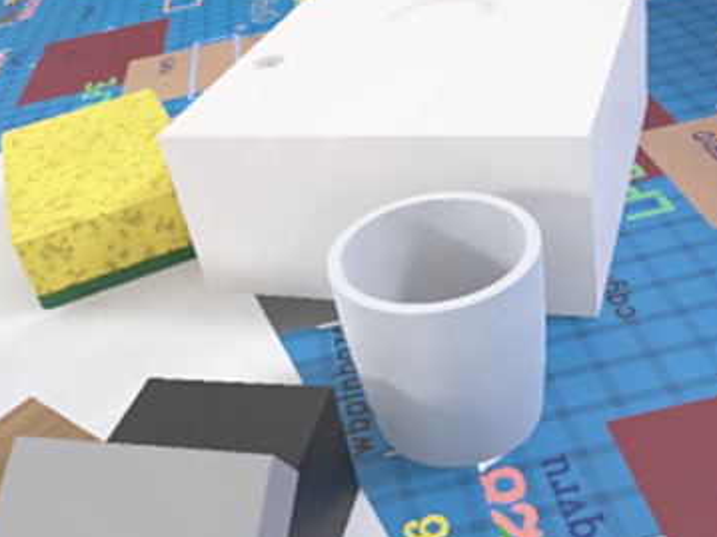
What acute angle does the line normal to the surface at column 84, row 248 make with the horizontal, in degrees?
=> 0
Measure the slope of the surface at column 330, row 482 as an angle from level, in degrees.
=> 90
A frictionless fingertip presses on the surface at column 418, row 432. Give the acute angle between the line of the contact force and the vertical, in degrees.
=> 84
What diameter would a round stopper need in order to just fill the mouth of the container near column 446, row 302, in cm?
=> 5
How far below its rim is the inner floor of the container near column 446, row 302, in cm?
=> 5
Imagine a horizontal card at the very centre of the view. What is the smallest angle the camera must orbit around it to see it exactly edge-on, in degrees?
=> 33
